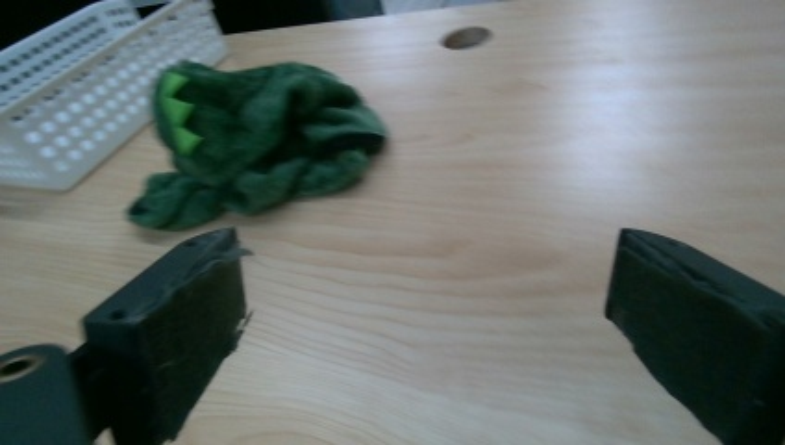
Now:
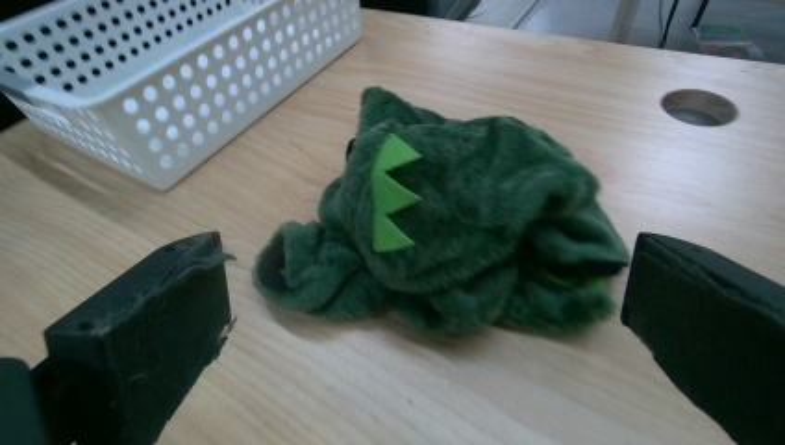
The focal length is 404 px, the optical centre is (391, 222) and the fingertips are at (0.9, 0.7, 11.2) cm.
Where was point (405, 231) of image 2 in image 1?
[196, 134]
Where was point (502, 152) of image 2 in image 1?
[273, 80]
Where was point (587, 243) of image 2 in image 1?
[339, 125]
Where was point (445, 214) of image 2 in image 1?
[230, 122]
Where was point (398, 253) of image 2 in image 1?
[200, 152]
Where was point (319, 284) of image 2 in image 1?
[166, 200]
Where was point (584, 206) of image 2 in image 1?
[343, 105]
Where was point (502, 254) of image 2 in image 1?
[275, 141]
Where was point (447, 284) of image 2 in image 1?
[240, 168]
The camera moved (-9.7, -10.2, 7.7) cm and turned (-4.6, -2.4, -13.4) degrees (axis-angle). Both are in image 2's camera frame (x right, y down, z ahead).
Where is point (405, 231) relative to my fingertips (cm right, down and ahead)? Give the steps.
In image 1: (196, 134)
Lens distortion: small
Without the rotation = (196, 134) rotated by (4.6, 2.4, 13.4) degrees = (241, 60)
Disparity in y = 60 - 231 = -171 px
Pixels from centre = 60 - 222 = -162 px
Depth = (focal length * move down - pixels from centre * move ahead) / disparity = (404 * (-10.2) - (-162) * 7.7) / (-171) = (-4120.8 - (-1247.4)) / (-171) = -2873.4 / (-171) = 16.8 cm
Right of the camera = (x - centre x) * depth / focal length = (405 - 391) * 16.8 / 404 = 0.6 cm
Down from the camera = (y - centre y) * depth / focal length = (231 - 222) * 16.8 / 404 = 0.4 cm
From the fingertips = (right, down, depth) - fingertips = (0.6, 0.4, 16.8) - (0.9, 0.7, 11.2) = (-0.3, -0.3, 5.6) cm
Between the fingers? no
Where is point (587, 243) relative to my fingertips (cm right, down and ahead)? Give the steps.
In image 1: (339, 125)
Lens distortion: small
Without the rotation = (339, 125) rotated by (4.6, 2.4, 13.4) degrees = (383, 83)
Disparity in x = 383 - 587 = -204 px
Pixels from centre = 383 - 391 = -8 px
Depth = (focal length * move right - pixels from centre * move ahead) / disparity = (404 * (-9.7) - (-8) * 7.7) / (-204) = (-3918.8 - (-61.6)) / (-204) = -3857.2 / (-204) = 18.9 cm
Right of the camera = (x - centre x) * depth / focal length = (587 - 391) * 18.9 / 404 = 9.2 cm
Down from the camera = (y - centre y) * depth / focal length = (243 - 222) * 18.9 / 404 = 1.0 cm
From the fingertips = (right, down, depth) - fingertips = (9.2, 1.0, 18.9) - (0.9, 0.7, 11.2) = (8.3, 0.3, 7.7) cm
Between the fingers? no
